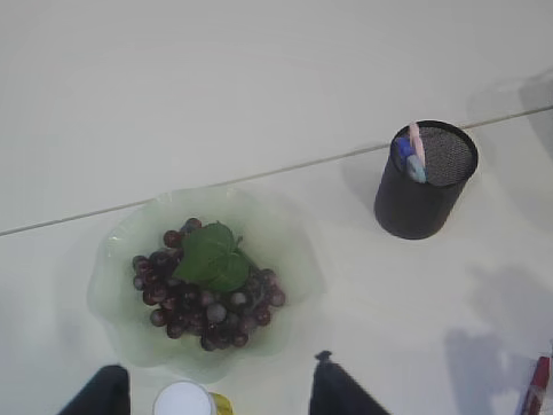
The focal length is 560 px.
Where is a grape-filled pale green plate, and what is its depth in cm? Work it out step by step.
Location: (273, 234)
Opposite edges: (178, 191), (225, 366)
Apparent size = sqrt((225 - 178)**2 + (366 - 191)**2) = 181 px
Actual size ~ 19.9 cm
Distance from the camera = focal length * actual size / apparent size = 560 * 19.9 / 181 = 61.6 cm
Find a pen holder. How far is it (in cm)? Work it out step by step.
Location: (412, 209)
Opposite edges: (389, 232), (451, 125)
Apparent size = sqrt((451 - 389)**2 + (232 - 125)**2) = 124 px
Actual size ~ 12.7 cm
Distance from the camera = focal length * actual size / apparent size = 560 * 12.7 / 124 = 57.4 cm
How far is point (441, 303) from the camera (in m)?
0.587
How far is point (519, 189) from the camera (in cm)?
64.2
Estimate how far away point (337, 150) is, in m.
0.691
